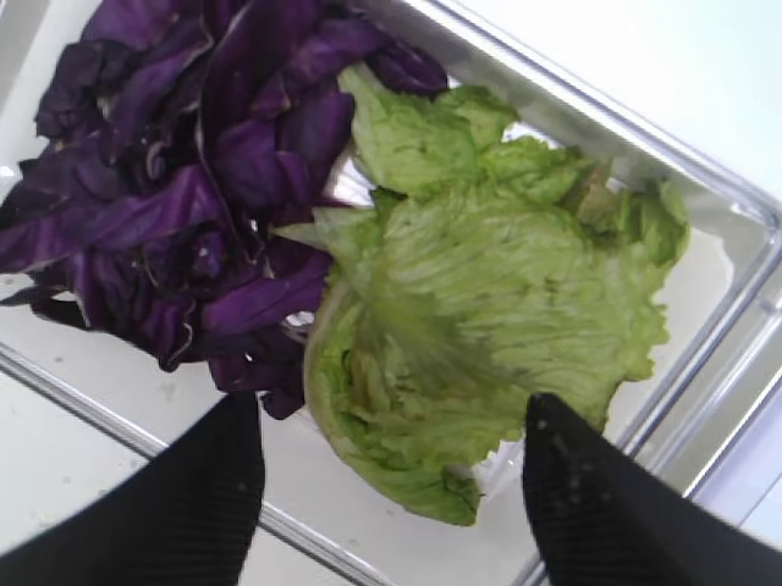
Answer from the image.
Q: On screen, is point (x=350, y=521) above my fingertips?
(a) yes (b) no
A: b
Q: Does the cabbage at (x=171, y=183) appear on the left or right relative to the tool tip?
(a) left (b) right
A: a
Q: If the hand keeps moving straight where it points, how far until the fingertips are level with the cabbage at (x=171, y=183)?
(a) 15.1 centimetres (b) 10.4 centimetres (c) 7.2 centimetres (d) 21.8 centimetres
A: c
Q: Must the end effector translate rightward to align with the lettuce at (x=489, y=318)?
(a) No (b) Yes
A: b
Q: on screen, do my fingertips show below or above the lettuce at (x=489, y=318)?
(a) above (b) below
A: b
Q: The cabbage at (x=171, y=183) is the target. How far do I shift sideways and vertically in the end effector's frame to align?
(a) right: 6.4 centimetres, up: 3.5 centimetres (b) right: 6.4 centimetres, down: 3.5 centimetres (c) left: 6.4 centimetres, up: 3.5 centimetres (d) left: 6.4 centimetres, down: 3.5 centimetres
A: c
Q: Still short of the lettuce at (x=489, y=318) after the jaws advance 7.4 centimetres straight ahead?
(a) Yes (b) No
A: b
